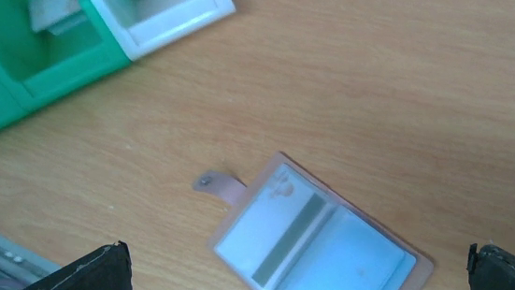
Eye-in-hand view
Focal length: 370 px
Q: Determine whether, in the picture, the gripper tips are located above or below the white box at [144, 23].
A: In the picture, the gripper tips are below the white box at [144, 23].
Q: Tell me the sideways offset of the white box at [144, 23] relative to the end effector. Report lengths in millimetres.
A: Close to 153 millimetres left.
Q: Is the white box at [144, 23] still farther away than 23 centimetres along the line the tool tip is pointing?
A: yes
